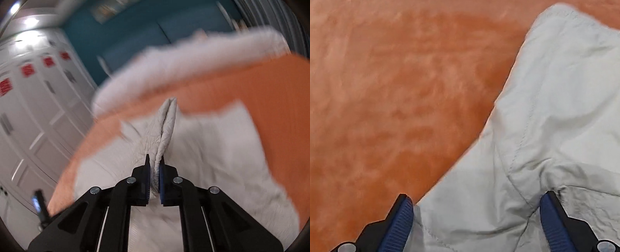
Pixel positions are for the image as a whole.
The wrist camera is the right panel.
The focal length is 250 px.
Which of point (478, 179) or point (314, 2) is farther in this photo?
point (314, 2)

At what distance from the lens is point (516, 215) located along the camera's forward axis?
0.116m

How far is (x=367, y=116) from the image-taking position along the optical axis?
0.158 m

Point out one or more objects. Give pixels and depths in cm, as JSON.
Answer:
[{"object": "orange bedspread", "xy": [320, 105], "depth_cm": 15.8}]

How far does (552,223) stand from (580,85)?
0.294 ft

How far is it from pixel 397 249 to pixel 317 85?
5.60 inches

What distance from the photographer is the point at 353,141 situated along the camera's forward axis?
0.474 feet

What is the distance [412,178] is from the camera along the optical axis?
0.135 m

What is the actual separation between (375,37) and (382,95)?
80mm

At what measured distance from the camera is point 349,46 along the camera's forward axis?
20.3cm

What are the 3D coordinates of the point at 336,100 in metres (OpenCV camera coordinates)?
(-0.091, -0.018, 0.163)

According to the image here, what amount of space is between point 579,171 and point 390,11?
242 millimetres

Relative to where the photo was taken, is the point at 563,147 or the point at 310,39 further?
the point at 310,39

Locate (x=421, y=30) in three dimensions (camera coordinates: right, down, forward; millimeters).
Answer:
(-42, -91, 231)

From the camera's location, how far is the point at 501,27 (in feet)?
0.839

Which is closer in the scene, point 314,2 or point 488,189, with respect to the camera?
point 488,189

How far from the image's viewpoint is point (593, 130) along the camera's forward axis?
13.5 cm

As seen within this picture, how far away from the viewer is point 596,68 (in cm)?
15.1
